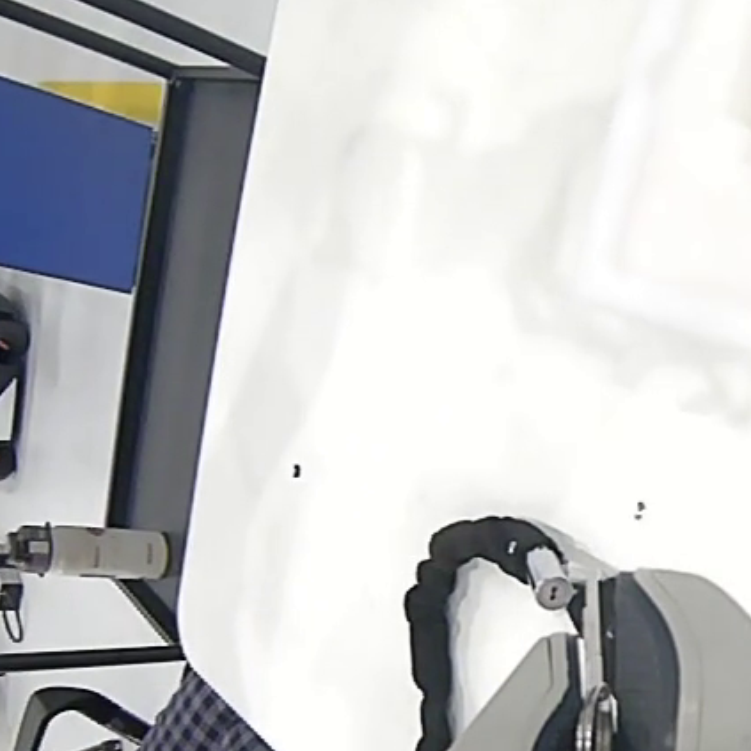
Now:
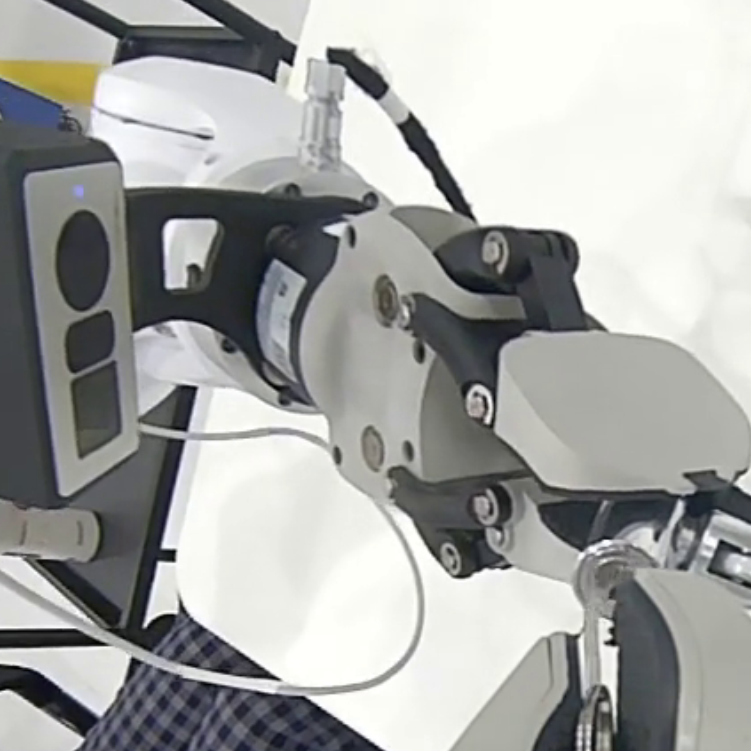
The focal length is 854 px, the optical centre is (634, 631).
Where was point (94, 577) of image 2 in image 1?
[165, 595]
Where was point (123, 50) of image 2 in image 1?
[171, 90]
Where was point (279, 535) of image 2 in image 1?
[253, 595]
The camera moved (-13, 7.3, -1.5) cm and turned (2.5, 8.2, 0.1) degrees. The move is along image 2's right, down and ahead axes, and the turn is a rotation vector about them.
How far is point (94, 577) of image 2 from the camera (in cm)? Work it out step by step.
Same point in image 1: (165, 595)
Lens distortion: too large to triangulate
Depth: about 117.0 cm
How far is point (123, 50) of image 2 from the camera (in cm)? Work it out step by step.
Same point in image 1: (171, 90)
Lens distortion: too large to triangulate
Depth: about 113.1 cm
